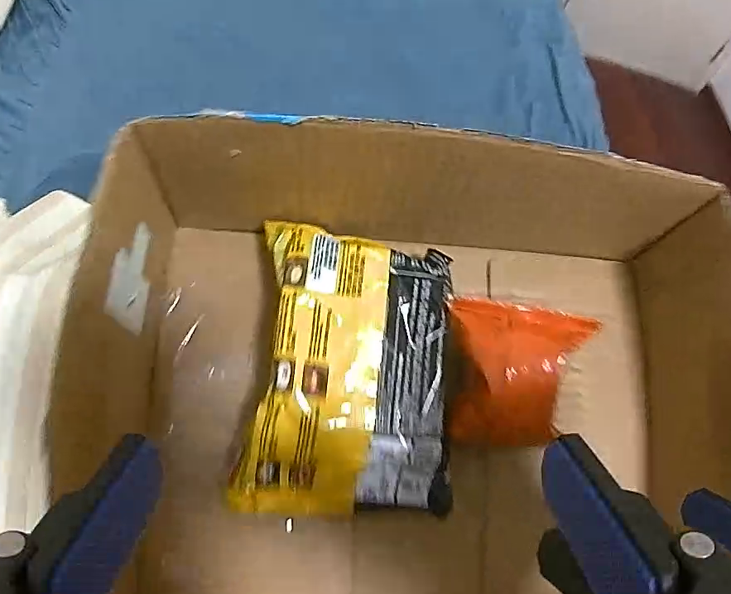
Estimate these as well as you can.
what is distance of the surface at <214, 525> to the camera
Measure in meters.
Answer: 0.262 m
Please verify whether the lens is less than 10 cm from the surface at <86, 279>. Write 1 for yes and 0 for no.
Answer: 0
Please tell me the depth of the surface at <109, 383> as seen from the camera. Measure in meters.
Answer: 0.220 m
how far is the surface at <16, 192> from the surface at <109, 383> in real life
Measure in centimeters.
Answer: 65.0 cm
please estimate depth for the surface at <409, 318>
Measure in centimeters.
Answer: 27.9 cm
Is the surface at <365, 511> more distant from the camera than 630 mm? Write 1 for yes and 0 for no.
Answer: 0
